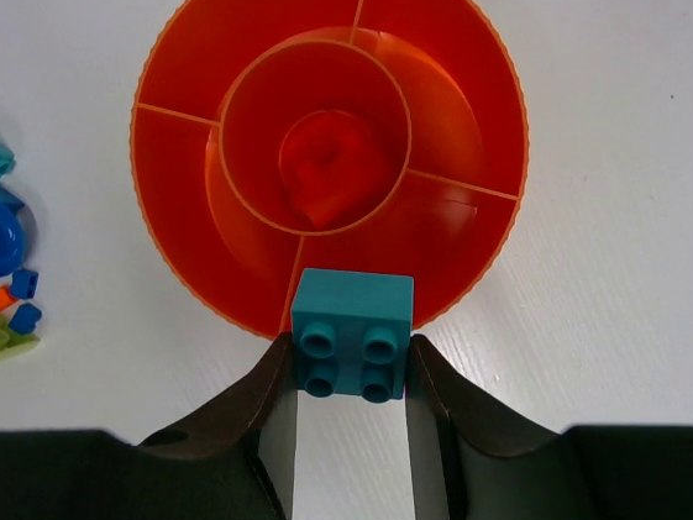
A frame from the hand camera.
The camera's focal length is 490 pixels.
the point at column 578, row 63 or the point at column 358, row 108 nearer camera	The point at column 358, row 108
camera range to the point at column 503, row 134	18.8 centimetres
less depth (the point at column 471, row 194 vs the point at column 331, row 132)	The point at column 471, row 194
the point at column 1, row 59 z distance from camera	28.6 centimetres
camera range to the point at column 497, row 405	9.0 centimetres
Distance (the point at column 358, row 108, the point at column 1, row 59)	22.4 centimetres
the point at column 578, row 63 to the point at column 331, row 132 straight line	14.7 centimetres
